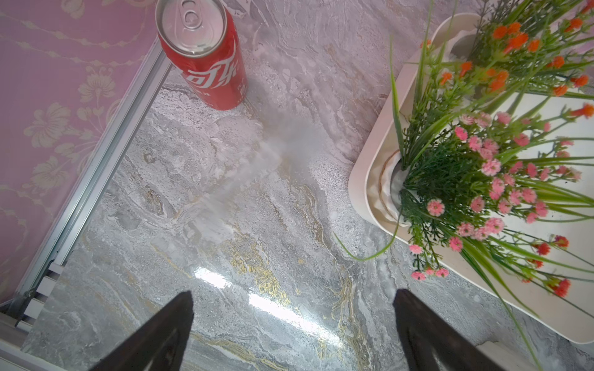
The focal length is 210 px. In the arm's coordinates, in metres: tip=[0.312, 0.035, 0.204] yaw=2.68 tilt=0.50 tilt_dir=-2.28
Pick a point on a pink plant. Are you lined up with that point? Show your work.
Pink plant: pixel (436, 207)
Where the gripper would land: (276, 224)
Gap right in the image ≈ 0.113 m
Gap up in the image ≈ 0.033 m
Image right, in the arm's axes = (cos(yaw), sin(yaw)) = (cos(2.68), sin(2.68)) = (-0.895, 0.445)
Image up, in the arm's axes = (-sin(yaw), cos(yaw)) = (-0.445, -0.895)
Move = gap right × image right + gap up × image up = 0.113 × (-0.895, 0.445) + 0.033 × (-0.445, -0.895) = (-0.116, 0.021) m
New position = tip + move = (0.312, 0.035) + (-0.116, 0.021) = (0.196, 0.056) m
Length of the move = √((-0.116)² + 0.021²) = 0.118 m
Lined up (within 0.02 m)? 0.118 ≥ 0.02, so no
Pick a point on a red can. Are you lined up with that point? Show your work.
Red can: pixel (199, 37)
Where the gripper would land: (276, 224)
Gap right in the image ≈ -0.065 m
Gap up in the image ≈ 0.158 m
Image right, in the arm's axes = (cos(yaw), sin(yaw)) = (cos(2.68), sin(2.68)) = (-0.895, 0.445)
Image up, in the arm's axes = (-sin(yaw), cos(yaw)) = (-0.445, -0.895)
Move = gap right × image right + gap up × image up = -0.065 × (-0.895, 0.445) + 0.158 × (-0.445, -0.895) = (-0.012, -0.170) m
New position = tip + move = (0.312, 0.035) + (-0.012, -0.170) = (0.300, -0.135) m
Length of the move = √((-0.012)² + (-0.170)²) = 0.170 m
Lined up (within 0.02 m)? 0.170 ≥ 0.02, so no
